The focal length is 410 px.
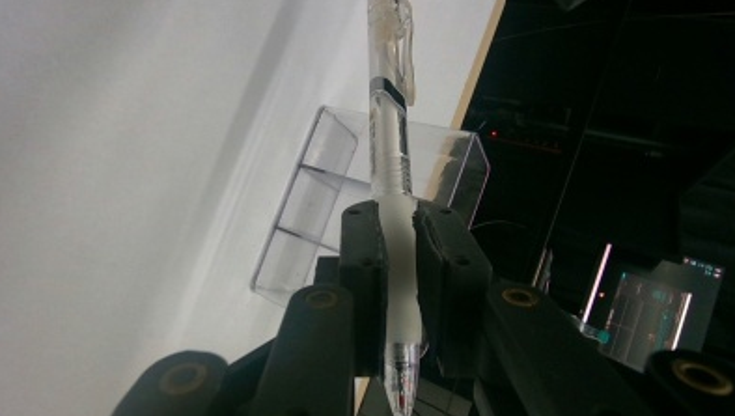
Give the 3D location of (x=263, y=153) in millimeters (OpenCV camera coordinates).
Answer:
(-58, -30, 226)

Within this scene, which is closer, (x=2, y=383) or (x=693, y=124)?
(x=2, y=383)

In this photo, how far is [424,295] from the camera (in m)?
0.08

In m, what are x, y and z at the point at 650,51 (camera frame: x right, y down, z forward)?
(1.185, -0.658, 1.720)

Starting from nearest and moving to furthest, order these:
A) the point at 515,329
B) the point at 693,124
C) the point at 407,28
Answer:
the point at 515,329 → the point at 407,28 → the point at 693,124

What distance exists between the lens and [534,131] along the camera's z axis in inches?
70.97

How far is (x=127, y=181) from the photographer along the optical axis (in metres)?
0.16

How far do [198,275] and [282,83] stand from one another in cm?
11.3

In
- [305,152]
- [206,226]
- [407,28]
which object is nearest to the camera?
[407,28]

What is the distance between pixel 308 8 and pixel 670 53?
79.11 inches

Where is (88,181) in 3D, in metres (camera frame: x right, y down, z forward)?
(-0.106, -0.010, 0.150)

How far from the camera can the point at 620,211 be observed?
5.764ft

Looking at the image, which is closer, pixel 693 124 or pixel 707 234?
pixel 693 124

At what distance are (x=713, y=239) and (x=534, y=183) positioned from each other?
1.05 metres

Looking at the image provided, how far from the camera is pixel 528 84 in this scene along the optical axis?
175.8 cm

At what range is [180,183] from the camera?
18.5cm

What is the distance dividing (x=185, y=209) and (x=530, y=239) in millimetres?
1646

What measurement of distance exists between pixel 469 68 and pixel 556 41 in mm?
1538

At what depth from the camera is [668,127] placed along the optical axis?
1745mm

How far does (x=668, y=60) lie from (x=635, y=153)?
0.39m

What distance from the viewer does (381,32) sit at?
121mm

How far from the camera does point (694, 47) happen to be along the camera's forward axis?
1653 millimetres

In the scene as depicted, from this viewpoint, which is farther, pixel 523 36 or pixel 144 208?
pixel 523 36
